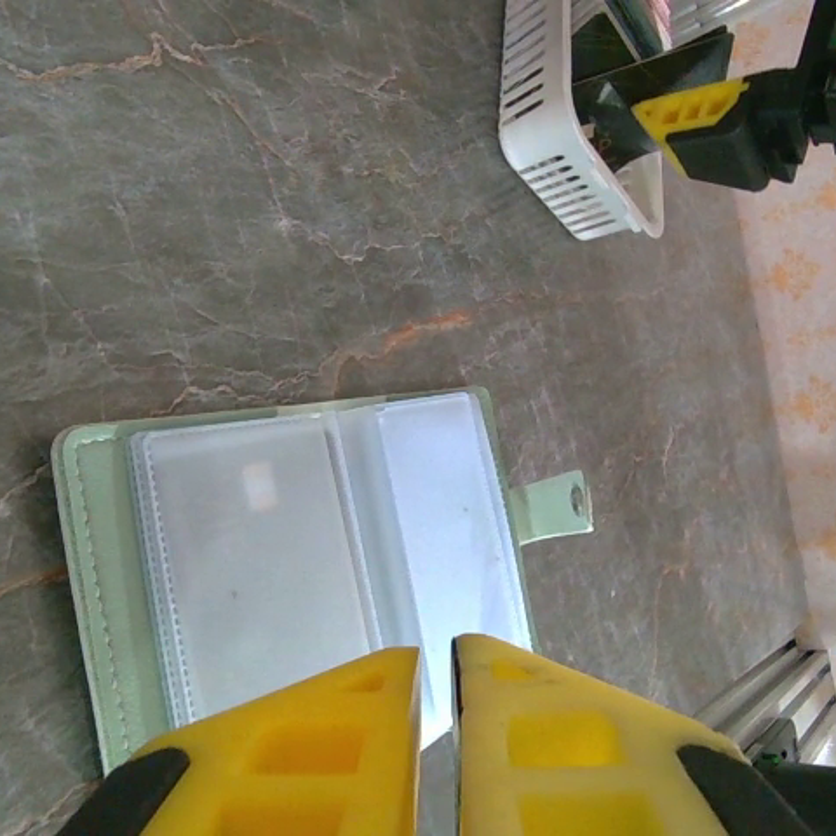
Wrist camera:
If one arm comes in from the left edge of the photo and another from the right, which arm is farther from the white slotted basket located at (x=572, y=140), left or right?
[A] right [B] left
B
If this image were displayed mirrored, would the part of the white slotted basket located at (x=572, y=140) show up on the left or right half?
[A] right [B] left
B
